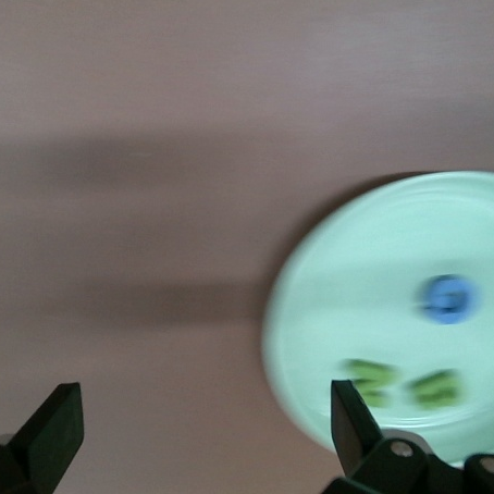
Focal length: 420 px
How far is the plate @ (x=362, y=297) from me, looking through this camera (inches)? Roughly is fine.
11 inches, roughly.
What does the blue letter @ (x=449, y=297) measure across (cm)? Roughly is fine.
Best guess: 3 centimetres.
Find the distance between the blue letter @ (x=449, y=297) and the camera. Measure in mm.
Approximately 263 millimetres.
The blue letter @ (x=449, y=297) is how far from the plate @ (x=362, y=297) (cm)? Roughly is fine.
Just about 5 centimetres.
